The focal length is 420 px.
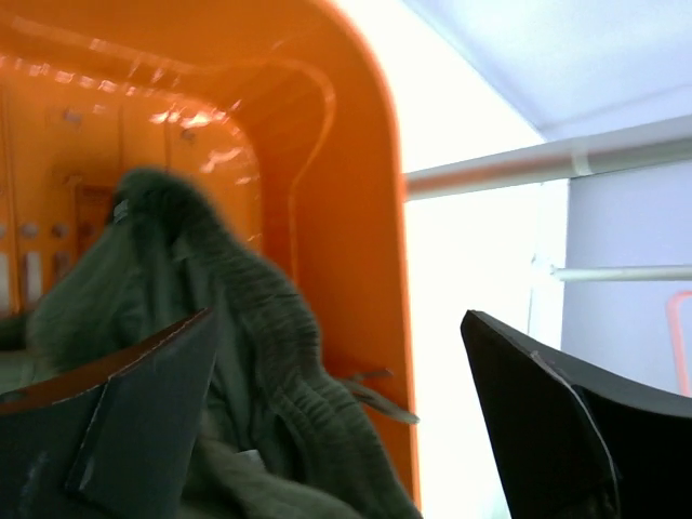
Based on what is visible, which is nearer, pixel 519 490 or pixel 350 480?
pixel 519 490

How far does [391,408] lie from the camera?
26.4 centimetres

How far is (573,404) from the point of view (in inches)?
3.06

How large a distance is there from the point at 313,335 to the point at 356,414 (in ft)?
0.188

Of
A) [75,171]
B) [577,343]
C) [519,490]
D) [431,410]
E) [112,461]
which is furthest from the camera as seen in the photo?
[577,343]

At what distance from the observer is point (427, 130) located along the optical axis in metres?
0.569

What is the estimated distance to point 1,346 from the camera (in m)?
0.242

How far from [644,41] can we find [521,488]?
709mm

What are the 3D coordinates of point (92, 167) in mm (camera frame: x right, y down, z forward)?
(-173, -65, 283)

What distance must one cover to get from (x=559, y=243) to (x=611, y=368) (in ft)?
0.893

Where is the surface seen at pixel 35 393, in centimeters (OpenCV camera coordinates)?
(-5.6, 2.3, 7.4)

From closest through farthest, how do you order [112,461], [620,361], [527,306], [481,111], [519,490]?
[112,461] < [519,490] < [481,111] < [527,306] < [620,361]

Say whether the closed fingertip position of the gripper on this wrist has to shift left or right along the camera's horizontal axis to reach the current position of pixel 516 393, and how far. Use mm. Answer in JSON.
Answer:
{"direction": "right", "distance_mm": 43}

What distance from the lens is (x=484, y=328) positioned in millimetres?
127

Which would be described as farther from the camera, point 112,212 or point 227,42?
point 227,42

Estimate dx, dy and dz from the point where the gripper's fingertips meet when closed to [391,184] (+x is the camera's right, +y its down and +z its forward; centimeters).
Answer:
(3.0, -7.0, 12.0)

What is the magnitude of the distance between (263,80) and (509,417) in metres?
0.270

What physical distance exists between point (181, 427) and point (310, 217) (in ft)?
0.743

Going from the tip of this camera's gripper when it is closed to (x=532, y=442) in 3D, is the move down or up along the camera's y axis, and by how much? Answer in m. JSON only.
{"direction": "down", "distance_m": 0.021}

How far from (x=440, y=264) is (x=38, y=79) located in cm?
46.6

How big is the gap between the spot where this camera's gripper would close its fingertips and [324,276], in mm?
169

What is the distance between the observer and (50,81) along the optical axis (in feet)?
0.869

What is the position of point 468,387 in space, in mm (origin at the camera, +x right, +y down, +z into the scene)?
(177, 181, 612)

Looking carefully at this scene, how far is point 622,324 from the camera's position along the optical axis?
84.9 cm

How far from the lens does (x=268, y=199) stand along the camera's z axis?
1.171 ft

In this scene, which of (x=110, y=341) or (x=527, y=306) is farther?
(x=527, y=306)

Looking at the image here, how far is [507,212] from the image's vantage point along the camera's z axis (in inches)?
28.11
